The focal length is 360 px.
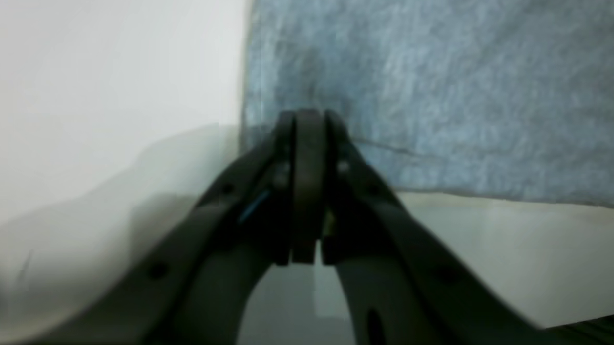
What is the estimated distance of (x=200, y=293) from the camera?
0.066m

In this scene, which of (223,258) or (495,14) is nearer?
(223,258)

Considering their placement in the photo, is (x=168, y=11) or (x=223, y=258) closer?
(x=223, y=258)

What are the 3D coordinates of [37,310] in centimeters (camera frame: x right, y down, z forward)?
(-10.3, 5.3, 14.0)

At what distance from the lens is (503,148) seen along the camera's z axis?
240 millimetres

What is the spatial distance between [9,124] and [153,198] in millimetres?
54

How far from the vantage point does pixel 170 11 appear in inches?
5.23

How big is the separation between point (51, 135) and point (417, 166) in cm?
17.6

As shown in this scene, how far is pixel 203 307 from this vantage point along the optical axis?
6.7 cm

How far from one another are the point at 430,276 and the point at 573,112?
11.23 inches

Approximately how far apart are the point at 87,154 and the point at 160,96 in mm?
34

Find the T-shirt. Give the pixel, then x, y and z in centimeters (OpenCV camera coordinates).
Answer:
(474, 43), at (9.9, -7.7, 20.7)

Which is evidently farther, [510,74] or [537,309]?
[537,309]

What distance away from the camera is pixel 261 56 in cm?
15.2

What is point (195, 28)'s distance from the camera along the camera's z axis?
0.139 metres

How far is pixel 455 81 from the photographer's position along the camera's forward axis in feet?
0.678

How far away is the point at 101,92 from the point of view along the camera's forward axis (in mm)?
130

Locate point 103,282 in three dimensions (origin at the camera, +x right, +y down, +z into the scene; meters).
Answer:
(-0.083, 0.044, 0.148)
